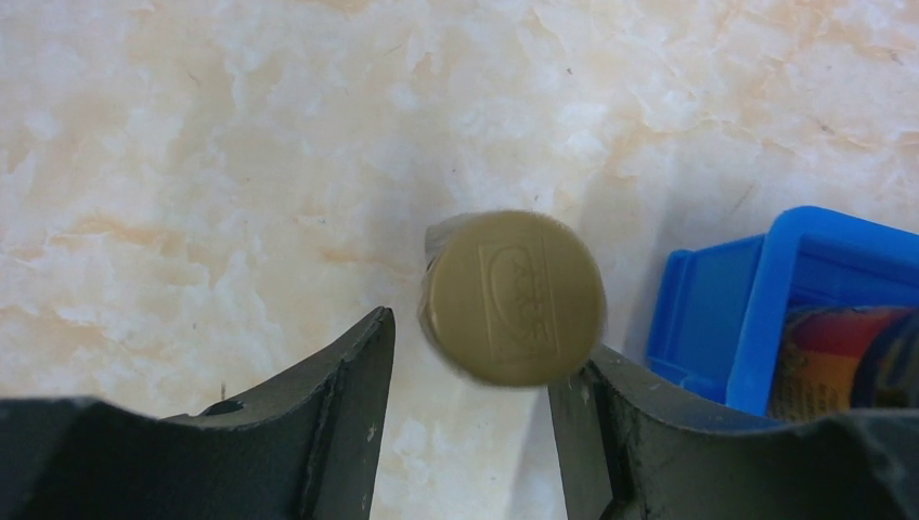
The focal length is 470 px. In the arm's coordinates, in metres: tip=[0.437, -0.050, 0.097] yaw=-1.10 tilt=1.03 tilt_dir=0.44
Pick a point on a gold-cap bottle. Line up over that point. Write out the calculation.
Gold-cap bottle: pixel (518, 244)
Where the gripper would land: (457, 325)
Gap right in the picture ≈ 0.004 m
Gap up in the picture ≈ 0.010 m
Picture right, in the arm's axes = (cos(yaw), sin(yaw)) = (cos(-1.10), sin(-1.10)) = (0.454, -0.891)
Picture up, in the arm's axes = (-sin(yaw), cos(yaw)) = (0.891, 0.454)
Move = gap right * picture right + gap up * picture up = 0.004 * (0.454, -0.891) + 0.010 * (0.891, 0.454) = (0.011, 0.001) m
New position = tip + move = (0.437, -0.050) + (0.011, 0.001) = (0.448, -0.049) m
Distance to move = sqrt(0.011^2 + 0.001^2) = 0.011 m
Lined up already (within 0.02 m)? 0.011 < 0.02, so yes
